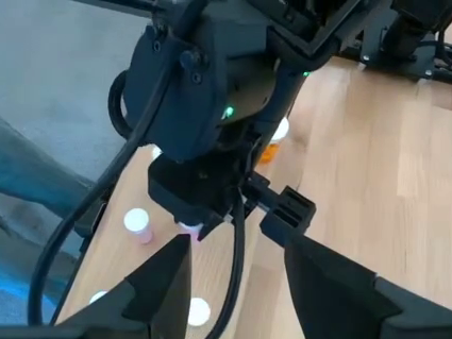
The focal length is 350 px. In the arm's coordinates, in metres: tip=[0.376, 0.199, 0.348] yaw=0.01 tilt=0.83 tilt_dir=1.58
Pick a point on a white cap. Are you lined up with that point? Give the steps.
White cap: at (200, 308)
Spot straight below the gripper: (222, 330)
Error right in the image ≈ -0.025 m
Error up in the image ≈ 0.022 m
Image right, in the arm's axes = (cos(yaw), sin(yaw)) = (cos(0.01), sin(0.01)) = (1.000, 0.010)
Image up, in the arm's axes = (-sin(yaw), cos(yaw)) = (-0.010, 1.000)
Move = error right · image right + error up · image up = -0.025 · (1.000, 0.010) + 0.022 · (-0.010, 1.000) = (-0.025, 0.022) m
Goal = tip + move = (0.376, 0.199) + (-0.025, 0.022) = (0.351, 0.221) m
Length of the move = √((-0.025)² + 0.022²) = 0.033 m
Lined up (within 0.02 m)? 0.033 ≥ 0.02, so no
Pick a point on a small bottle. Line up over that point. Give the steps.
Small bottle: at (136, 219)
Spot straight below the gripper: (222, 330)
Error right in the image ≈ -0.093 m
Error up in the image ≈ 0.107 m
Image right, in the arm's axes = (cos(yaw), sin(yaw)) = (cos(0.01), sin(0.01)) = (1.000, 0.010)
Image up, in the arm's axes = (-sin(yaw), cos(yaw)) = (-0.010, 1.000)
Move = error right · image right + error up · image up = -0.093 · (1.000, 0.010) + 0.107 · (-0.010, 1.000) = (-0.094, 0.106) m
Goal = tip + move = (0.376, 0.199) + (-0.094, 0.106) = (0.282, 0.305) m
Length of the move = √((-0.094)² + 0.106²) = 0.142 m
Lined up before moving (within 0.02 m)? 0.142 ≥ 0.02, so no
